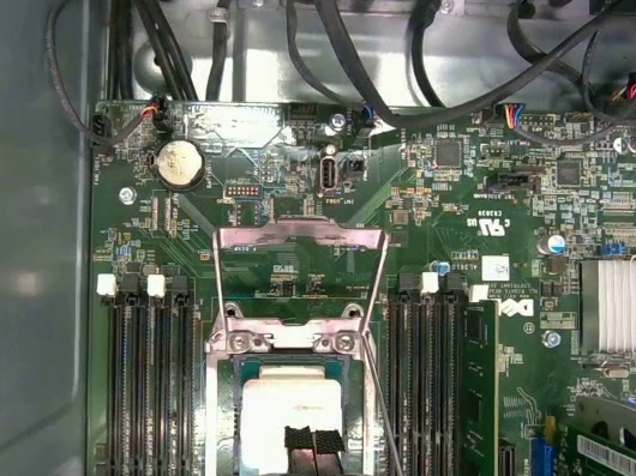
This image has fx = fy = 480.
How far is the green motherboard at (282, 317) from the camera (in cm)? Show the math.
Actual size ~ 23.3 cm
Edge pixels: (90, 317), (608, 317)
Apparent size = 608 - 90 = 518 px
Distance from the camera = focal length * actual size / apparent size = 480 * 23.3 / 518 = 21.6 cm
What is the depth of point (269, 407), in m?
0.206
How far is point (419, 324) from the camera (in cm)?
21.5
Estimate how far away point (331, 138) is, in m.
0.219
